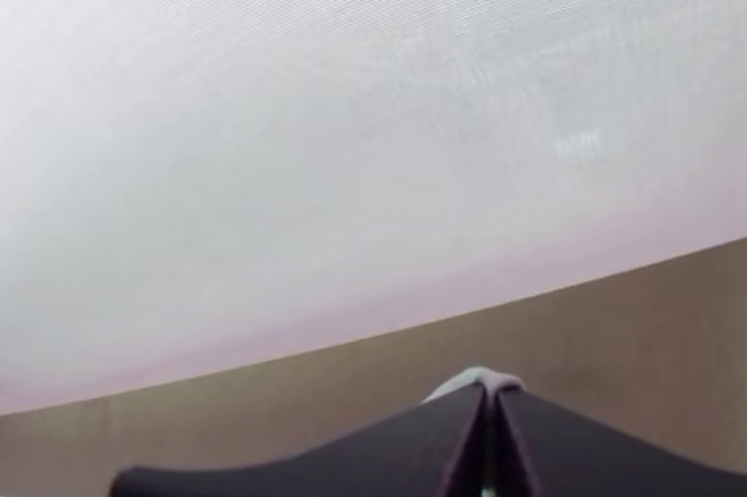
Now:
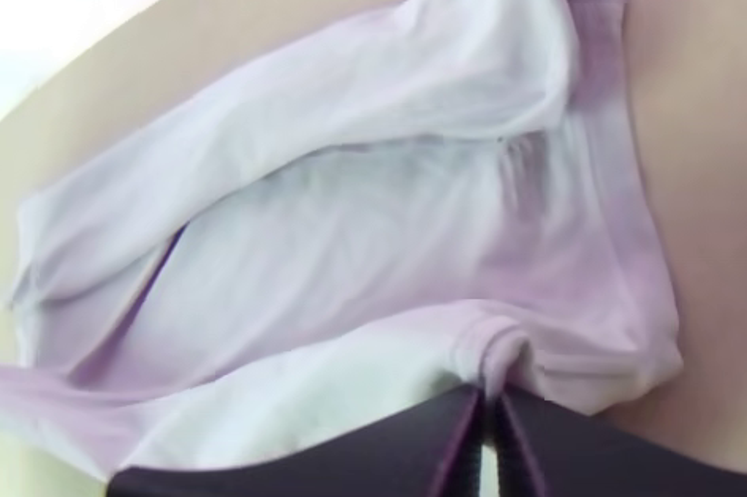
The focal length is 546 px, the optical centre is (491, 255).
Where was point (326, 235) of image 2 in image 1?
out of view
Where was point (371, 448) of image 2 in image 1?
on the gripper
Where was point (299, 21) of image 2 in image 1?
out of view
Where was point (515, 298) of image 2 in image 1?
out of view
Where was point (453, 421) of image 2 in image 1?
on the gripper
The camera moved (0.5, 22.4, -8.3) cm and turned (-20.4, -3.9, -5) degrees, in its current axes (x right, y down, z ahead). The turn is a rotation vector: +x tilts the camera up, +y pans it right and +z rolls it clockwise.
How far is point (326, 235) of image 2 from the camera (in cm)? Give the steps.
Match in image 1: out of view, so can't triangulate
Estimated depth ≈ 28.3 cm
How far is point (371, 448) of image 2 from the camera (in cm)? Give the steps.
Match in image 1: it moves with the camera, so can't triangulate
Estimated depth ≈ 6.4 cm
